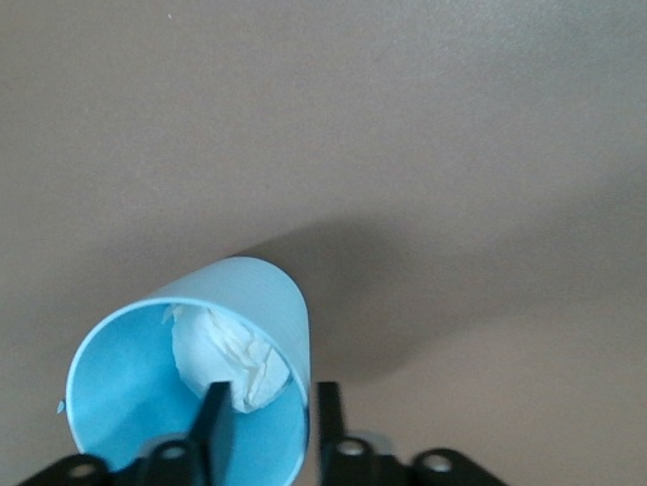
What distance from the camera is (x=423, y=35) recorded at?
192mm

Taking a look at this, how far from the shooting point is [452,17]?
190 millimetres

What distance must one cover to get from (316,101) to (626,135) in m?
0.122

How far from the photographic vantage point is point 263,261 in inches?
8.59

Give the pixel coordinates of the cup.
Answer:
[194,410]

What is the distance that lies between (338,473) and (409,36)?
15.8 centimetres

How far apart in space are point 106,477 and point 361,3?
0.582 feet

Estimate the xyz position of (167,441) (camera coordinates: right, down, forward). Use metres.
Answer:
(-0.038, 0.048, 0.120)

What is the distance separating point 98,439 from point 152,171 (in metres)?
0.109

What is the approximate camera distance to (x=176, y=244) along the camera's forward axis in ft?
0.723

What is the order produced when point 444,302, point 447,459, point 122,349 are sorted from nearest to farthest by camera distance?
point 447,459, point 122,349, point 444,302

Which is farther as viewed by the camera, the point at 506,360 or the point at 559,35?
the point at 506,360

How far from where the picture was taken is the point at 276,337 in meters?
0.149

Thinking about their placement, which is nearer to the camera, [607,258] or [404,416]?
[607,258]

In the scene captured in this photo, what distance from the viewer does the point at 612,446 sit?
22.8 cm

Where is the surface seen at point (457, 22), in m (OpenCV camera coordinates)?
(0.051, -0.085, 0.190)

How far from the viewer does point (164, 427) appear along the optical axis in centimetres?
18.5

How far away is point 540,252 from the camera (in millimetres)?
209
